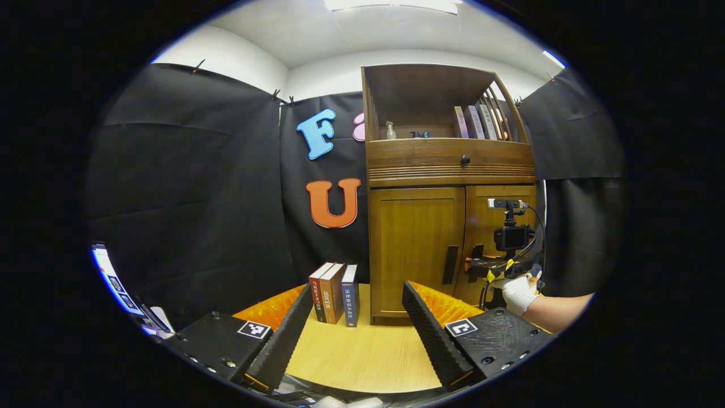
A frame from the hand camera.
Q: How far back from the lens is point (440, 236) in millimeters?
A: 460
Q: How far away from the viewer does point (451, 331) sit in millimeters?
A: 62
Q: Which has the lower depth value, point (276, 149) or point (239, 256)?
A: point (239, 256)
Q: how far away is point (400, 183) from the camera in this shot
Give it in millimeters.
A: 465
